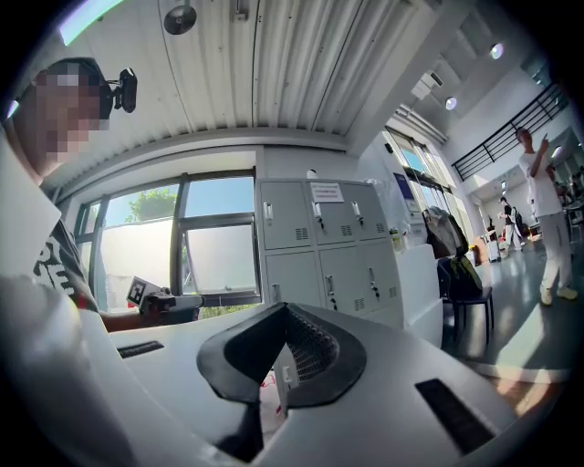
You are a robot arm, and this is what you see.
camera range to the spot at pixel (317, 192):
0.85 meters
camera range to the spot at pixel (198, 157):
1.28 meters
camera range to the spot at pixel (406, 266):
0.81 meters
camera range to the spot at pixel (217, 180):
1.56 meters
camera range to the spot at pixel (169, 171):
1.32 meters
camera range to the spot at pixel (190, 153):
1.24 meters
the spot at pixel (248, 228) camera depth:
1.50 meters
range the spot at pixel (406, 266) to the spot at pixel (198, 157):
2.24 meters
